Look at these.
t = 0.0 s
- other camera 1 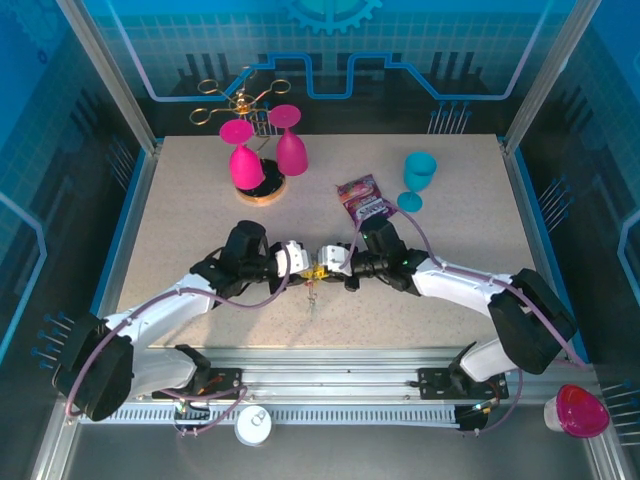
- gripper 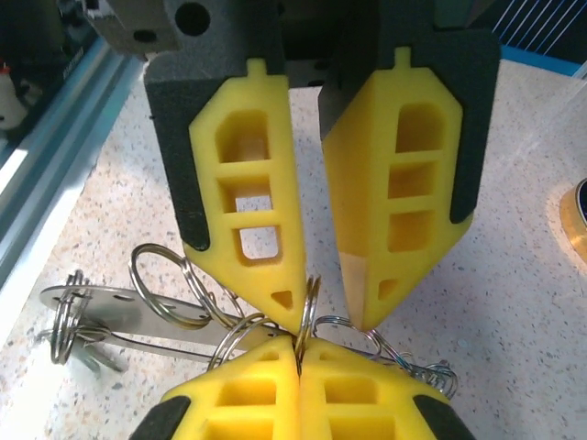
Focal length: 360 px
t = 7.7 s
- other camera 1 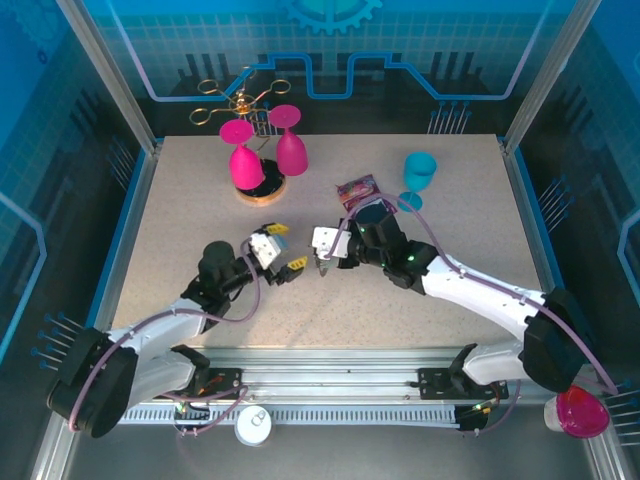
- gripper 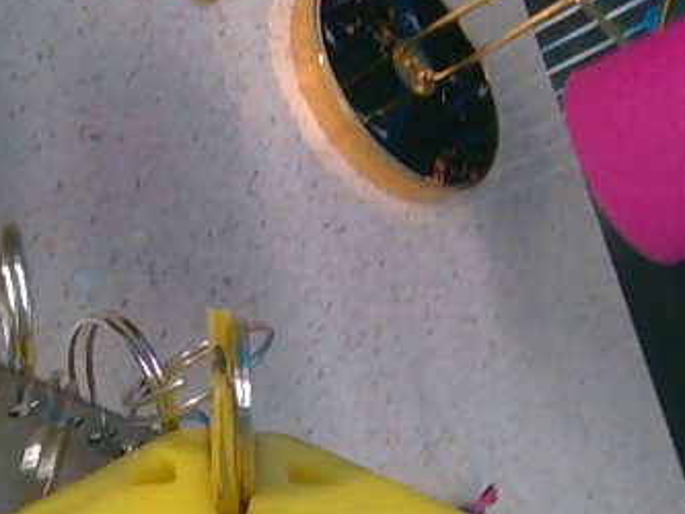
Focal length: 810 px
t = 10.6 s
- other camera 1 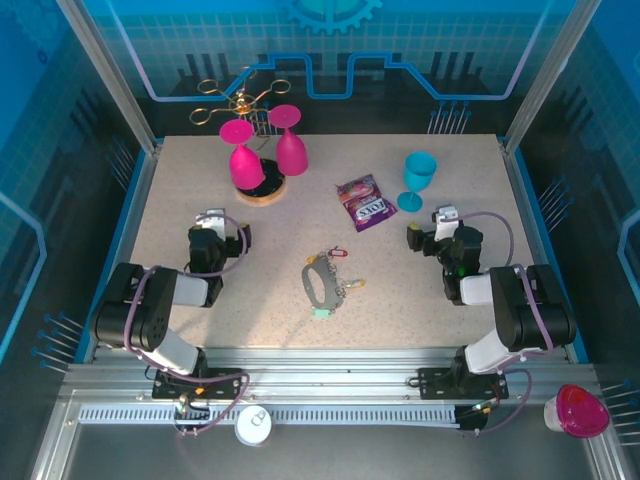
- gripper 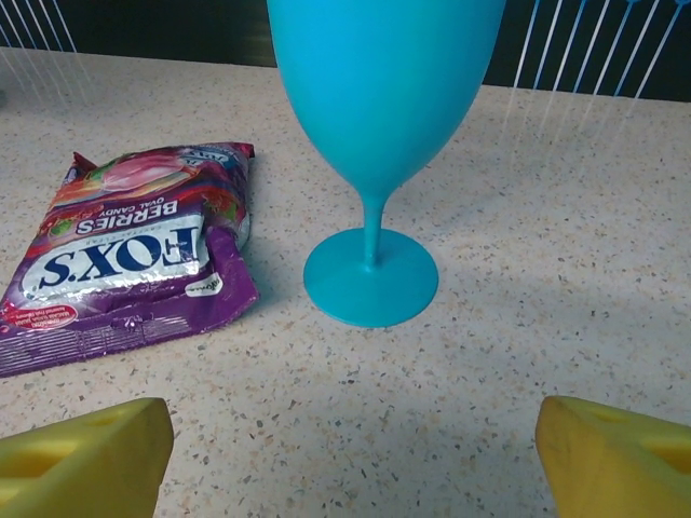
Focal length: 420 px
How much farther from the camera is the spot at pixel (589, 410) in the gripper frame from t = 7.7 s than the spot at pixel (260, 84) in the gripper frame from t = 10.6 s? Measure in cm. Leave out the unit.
10.2
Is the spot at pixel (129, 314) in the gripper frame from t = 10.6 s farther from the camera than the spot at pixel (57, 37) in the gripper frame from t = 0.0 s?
nope
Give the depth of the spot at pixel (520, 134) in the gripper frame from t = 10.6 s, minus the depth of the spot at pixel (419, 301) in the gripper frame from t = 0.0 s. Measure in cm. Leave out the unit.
8.5
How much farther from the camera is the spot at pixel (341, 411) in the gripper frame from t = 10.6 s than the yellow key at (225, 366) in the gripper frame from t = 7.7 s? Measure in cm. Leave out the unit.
9.2
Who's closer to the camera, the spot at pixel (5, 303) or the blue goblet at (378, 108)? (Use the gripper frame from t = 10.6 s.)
blue goblet at (378, 108)
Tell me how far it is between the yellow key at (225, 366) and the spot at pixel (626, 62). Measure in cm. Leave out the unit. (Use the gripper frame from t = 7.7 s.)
25.3
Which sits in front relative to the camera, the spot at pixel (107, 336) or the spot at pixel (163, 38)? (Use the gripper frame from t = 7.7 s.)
spot at pixel (107, 336)
